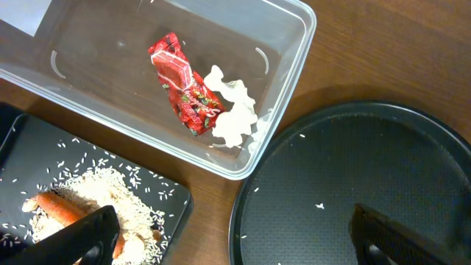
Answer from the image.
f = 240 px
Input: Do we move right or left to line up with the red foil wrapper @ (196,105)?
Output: left
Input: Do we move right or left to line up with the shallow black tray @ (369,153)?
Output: right
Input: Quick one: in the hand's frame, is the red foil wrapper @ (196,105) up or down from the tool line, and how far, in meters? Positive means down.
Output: 0.03
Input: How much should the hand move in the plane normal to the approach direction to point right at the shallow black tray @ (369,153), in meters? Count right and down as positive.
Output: 0.18, 0.10
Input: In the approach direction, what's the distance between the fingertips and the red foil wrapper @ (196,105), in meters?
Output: 0.23
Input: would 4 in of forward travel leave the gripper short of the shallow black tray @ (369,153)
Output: Yep.
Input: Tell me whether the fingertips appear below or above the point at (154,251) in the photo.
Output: Above.
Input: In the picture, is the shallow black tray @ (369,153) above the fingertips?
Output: Yep.
